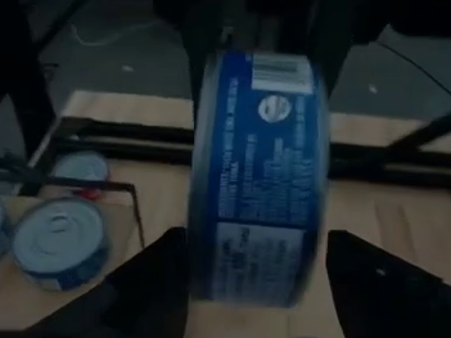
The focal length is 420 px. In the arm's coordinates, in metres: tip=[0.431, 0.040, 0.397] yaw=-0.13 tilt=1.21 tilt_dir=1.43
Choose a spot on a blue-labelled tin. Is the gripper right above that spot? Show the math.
Blue-labelled tin: pixel (264, 135)
Where the gripper would land: (266, 252)
Gap right in the picture ≈ -0.002 m
Gap up in the picture ≈ 0.016 m
Picture right, in the arm's axes = (cos(yaw), sin(yaw)) = (cos(-0.13), sin(-0.13)) = (0.992, -0.130)
Picture up, in the arm's axes = (-sin(yaw), cos(yaw)) = (0.130, 0.992)
Move = gap right * picture right + gap up * picture up = -0.002 * (0.992, -0.130) + 0.016 * (0.130, 0.992) = (0.000, 0.016) m
New position = tip + move = (0.431, 0.040) + (0.000, 0.016) = (0.431, 0.056) m
Distance to move = sqrt(0.000^2 + 0.016^2) = 0.016 m
Lined up (within 0.02 m)? 0.016 < 0.02, so yes
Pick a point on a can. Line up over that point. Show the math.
Can: pixel (61, 246)
Where the gripper would land: (266, 252)
Gap right in the picture ≈ -0.153 m
Gap up in the picture ≈ 0.168 m
Picture right, in the arm's axes = (cos(yaw), sin(yaw)) = (cos(-0.13), sin(-0.13)) = (0.992, -0.130)
Picture up, in the arm's axes = (-sin(yaw), cos(yaw)) = (0.130, 0.992)
Move = gap right * picture right + gap up * picture up = -0.153 * (0.992, -0.130) + 0.168 * (0.130, 0.992) = (-0.130, 0.187) m
New position = tip + move = (0.431, 0.040) + (-0.130, 0.187) = (0.301, 0.227) m
Distance to move = sqrt((-0.130)^2 + 0.187^2) = 0.228 m
Lined up before the move (within 0.02 m)? 0.228 >= 0.02, so no
